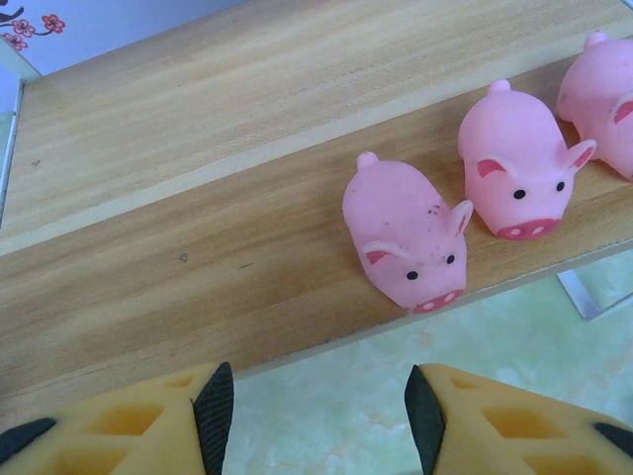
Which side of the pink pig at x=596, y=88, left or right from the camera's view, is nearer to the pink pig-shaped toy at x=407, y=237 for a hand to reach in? left
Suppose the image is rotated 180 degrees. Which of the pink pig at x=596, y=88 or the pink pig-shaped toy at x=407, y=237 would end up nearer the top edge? the pink pig-shaped toy
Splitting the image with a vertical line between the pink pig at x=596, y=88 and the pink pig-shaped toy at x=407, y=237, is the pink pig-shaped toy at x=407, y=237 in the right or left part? left
